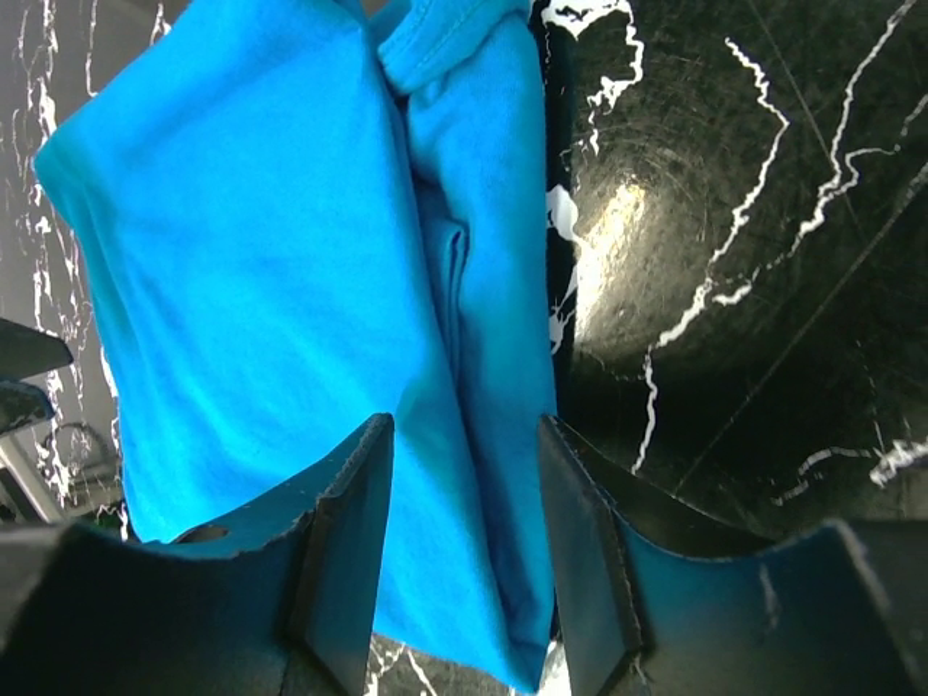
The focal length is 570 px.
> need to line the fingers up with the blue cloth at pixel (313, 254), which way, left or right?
Left.
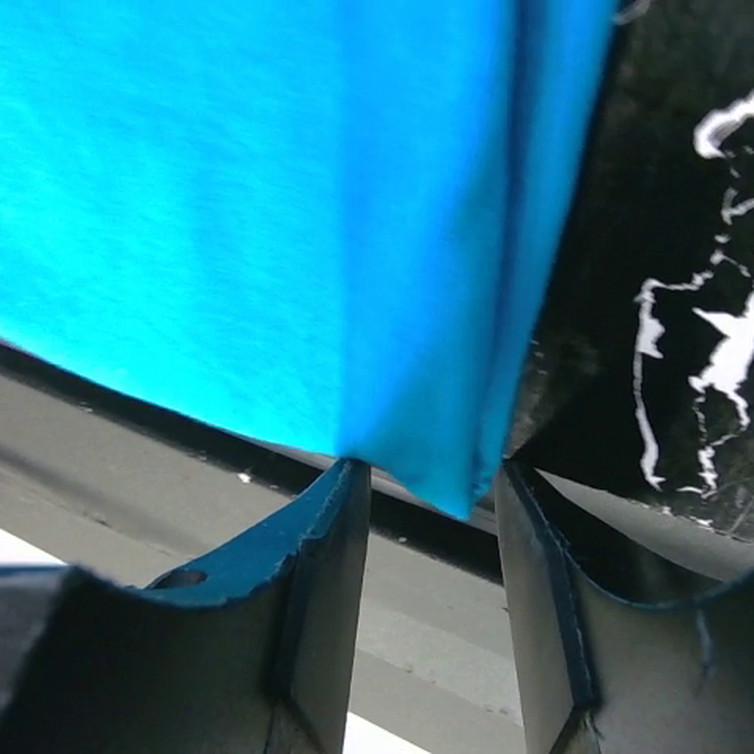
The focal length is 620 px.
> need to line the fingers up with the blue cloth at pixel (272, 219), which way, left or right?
Left.
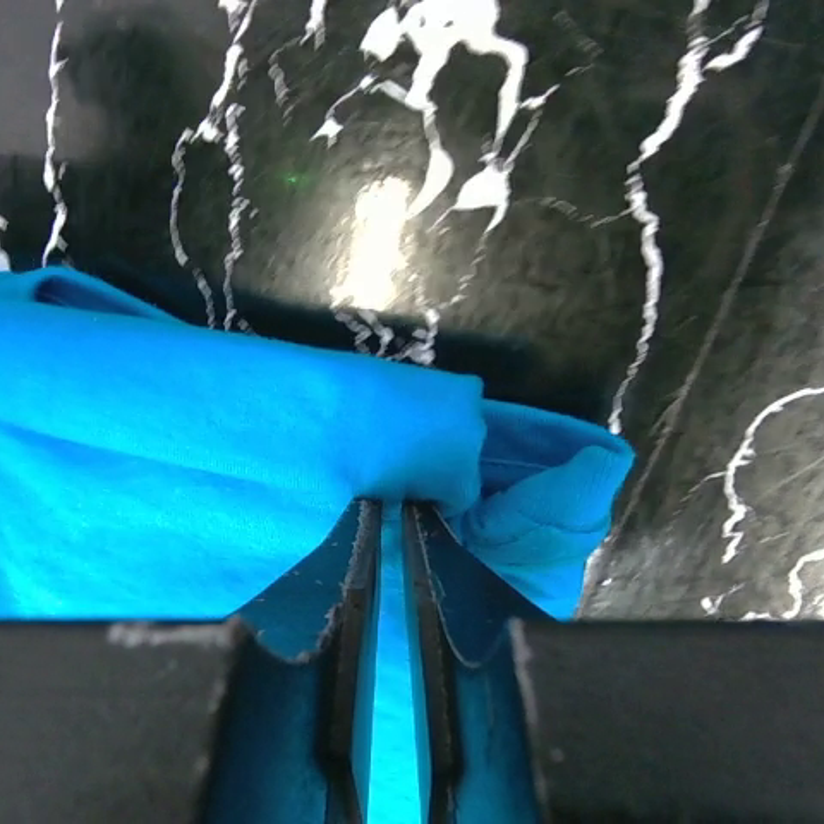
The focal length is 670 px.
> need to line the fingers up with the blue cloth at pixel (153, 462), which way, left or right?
Left.
